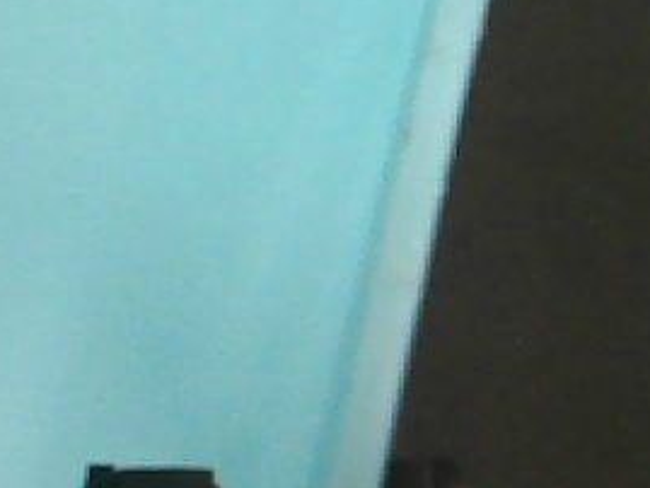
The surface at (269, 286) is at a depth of 7.9 inches.
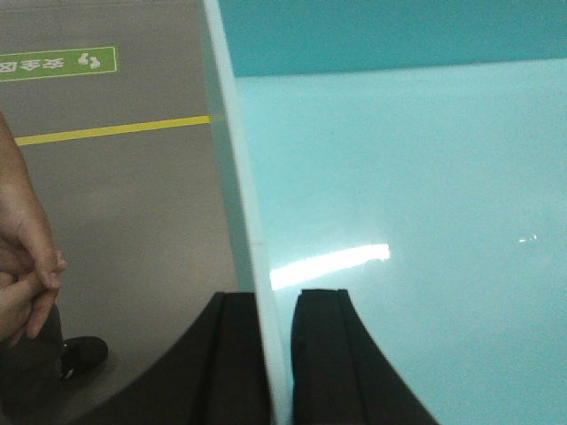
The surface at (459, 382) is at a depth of 7.6 inches.
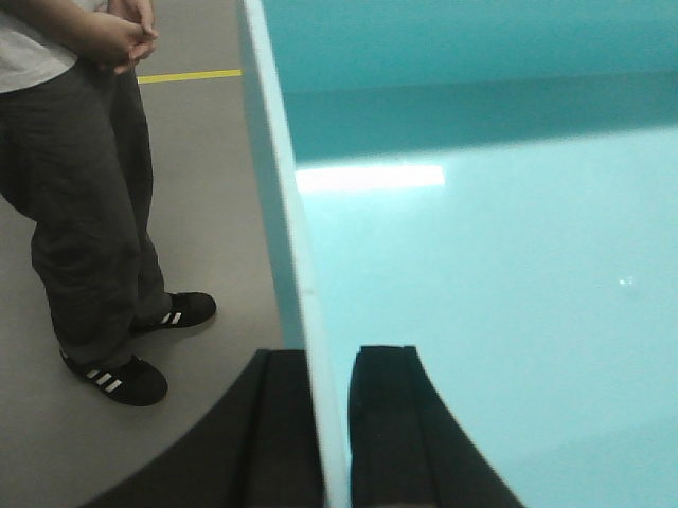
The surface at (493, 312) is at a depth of 8.8 inches.
